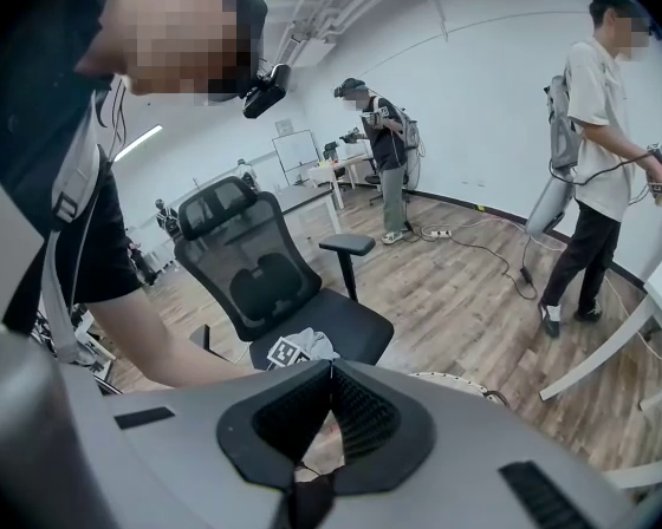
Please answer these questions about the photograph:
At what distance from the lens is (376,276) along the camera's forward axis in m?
1.502

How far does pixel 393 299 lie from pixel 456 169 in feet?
6.548

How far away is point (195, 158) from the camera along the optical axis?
3.498 meters

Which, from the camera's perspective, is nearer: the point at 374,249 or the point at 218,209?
the point at 218,209

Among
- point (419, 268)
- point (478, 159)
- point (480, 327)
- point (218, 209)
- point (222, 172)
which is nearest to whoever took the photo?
point (218, 209)

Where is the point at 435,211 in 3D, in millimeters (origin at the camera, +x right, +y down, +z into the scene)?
(1379, -711, 2132)

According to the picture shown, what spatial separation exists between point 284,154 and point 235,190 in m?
4.467

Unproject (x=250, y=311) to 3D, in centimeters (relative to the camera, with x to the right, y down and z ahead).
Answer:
(-37.6, 21.3, 77.4)

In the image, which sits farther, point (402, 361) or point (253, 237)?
point (402, 361)

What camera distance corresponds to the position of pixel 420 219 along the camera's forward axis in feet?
6.841

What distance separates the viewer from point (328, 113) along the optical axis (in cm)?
341.1

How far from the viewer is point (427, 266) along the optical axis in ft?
4.632

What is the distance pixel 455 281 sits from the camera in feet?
3.896

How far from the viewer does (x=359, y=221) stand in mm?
2507

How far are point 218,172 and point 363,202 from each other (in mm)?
3778

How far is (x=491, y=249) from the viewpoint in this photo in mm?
1303

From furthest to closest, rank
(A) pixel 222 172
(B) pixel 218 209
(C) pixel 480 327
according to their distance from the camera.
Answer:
1. (A) pixel 222 172
2. (C) pixel 480 327
3. (B) pixel 218 209

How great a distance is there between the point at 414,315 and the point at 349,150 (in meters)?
3.002

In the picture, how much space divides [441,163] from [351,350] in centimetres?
264.9

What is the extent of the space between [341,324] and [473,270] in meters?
1.235

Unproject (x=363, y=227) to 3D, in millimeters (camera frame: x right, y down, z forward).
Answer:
(428, -495, 2327)

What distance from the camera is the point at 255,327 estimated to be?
785 mm
